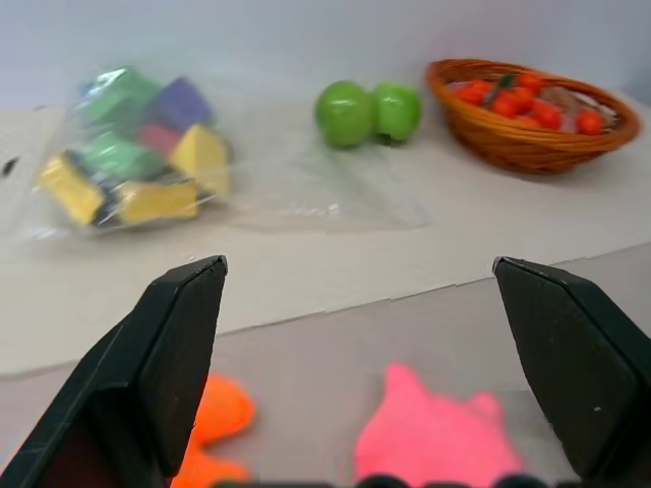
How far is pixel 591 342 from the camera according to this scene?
2.67 inches

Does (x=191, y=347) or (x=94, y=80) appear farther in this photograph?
(x=94, y=80)

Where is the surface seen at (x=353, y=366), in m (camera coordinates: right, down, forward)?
(0.018, 0.080, 0.264)

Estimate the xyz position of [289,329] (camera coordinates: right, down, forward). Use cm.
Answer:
(-2.6, 6.0, 28.3)

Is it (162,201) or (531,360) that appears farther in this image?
(162,201)

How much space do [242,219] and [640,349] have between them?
32.0 cm

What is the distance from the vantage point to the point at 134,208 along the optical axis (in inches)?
12.17

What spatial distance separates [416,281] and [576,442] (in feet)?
0.868

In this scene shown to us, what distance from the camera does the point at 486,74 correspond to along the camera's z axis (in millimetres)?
581

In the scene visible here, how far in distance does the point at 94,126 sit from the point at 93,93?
4.5 centimetres

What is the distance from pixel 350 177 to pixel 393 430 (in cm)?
28.1

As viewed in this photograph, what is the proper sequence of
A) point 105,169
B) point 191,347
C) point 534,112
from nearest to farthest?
1. point 191,347
2. point 105,169
3. point 534,112

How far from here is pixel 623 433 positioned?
0.062 meters

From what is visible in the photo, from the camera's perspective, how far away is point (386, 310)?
307mm

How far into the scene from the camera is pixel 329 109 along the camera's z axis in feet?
1.424

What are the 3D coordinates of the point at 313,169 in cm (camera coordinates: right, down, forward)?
(-1.3, -8.1, 42.4)

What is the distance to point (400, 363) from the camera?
27.1 centimetres

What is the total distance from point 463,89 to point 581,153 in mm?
166

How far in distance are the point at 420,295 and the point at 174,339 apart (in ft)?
0.902

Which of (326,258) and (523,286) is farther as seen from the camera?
(326,258)

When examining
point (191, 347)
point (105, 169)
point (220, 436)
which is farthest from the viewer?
point (105, 169)

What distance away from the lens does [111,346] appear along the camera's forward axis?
6.4 centimetres

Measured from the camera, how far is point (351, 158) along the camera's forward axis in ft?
1.498
